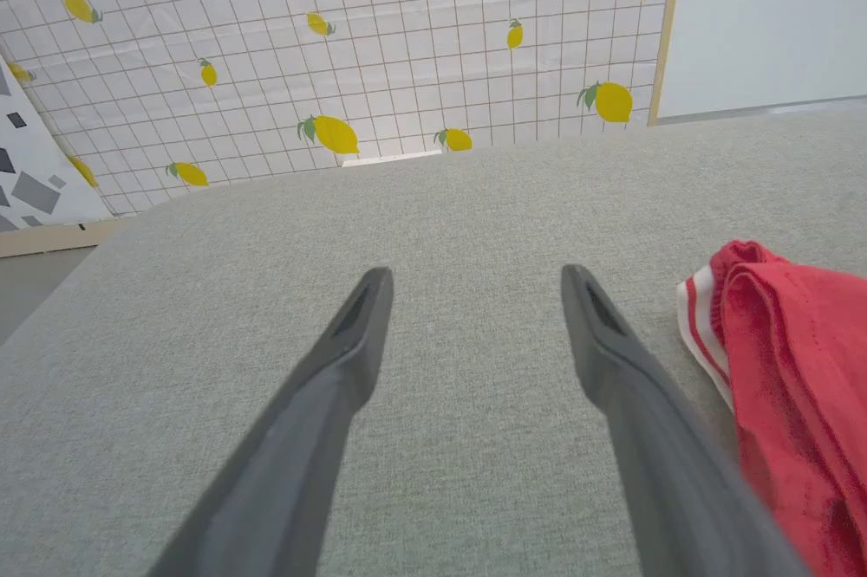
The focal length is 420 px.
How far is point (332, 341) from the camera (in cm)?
8.1
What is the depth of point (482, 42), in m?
0.817
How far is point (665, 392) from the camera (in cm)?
7.0
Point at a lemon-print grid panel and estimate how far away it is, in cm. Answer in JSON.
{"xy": [381, 56], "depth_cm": 82.0}
